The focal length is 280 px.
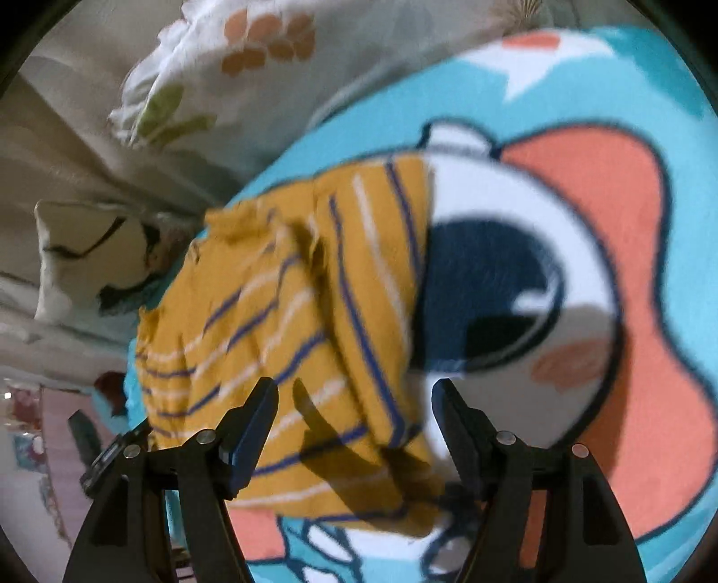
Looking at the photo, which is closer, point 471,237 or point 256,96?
point 471,237

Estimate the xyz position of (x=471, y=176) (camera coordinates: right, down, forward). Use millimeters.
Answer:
(65, -74, 131)

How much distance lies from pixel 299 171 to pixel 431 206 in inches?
5.30

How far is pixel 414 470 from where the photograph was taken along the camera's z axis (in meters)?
0.11

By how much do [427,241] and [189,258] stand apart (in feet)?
0.96

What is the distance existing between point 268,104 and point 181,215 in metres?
0.25

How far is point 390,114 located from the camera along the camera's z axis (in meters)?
0.17

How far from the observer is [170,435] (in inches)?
8.70

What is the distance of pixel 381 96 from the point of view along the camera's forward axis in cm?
18.2

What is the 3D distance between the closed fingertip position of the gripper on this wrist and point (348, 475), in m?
0.04

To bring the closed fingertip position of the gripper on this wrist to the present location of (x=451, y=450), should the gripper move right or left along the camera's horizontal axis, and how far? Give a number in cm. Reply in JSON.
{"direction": "right", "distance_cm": 3.3}

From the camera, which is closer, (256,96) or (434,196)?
(434,196)

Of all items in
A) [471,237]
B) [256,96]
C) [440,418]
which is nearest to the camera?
[440,418]

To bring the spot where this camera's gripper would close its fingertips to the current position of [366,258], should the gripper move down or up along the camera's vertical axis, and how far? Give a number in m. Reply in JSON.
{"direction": "up", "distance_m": 0.059}

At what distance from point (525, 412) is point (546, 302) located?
5.0 centimetres

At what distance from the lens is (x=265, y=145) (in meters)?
0.23

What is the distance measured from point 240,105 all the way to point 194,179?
17.0 cm

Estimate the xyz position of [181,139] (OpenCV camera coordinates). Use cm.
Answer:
(-16.8, -16.4, 19.0)

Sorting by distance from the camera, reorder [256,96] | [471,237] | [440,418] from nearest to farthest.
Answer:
1. [440,418]
2. [471,237]
3. [256,96]

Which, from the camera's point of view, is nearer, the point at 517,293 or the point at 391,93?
the point at 517,293

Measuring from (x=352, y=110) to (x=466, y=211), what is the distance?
5.94 inches

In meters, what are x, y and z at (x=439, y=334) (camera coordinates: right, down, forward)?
(0.041, 0.012, 0.128)

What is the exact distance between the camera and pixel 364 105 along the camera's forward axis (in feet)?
0.62

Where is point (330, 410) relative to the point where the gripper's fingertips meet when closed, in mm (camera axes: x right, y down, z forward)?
(-11, 8, -14)

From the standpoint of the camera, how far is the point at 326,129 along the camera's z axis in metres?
0.21

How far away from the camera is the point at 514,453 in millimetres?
61

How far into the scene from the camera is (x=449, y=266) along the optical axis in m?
0.13
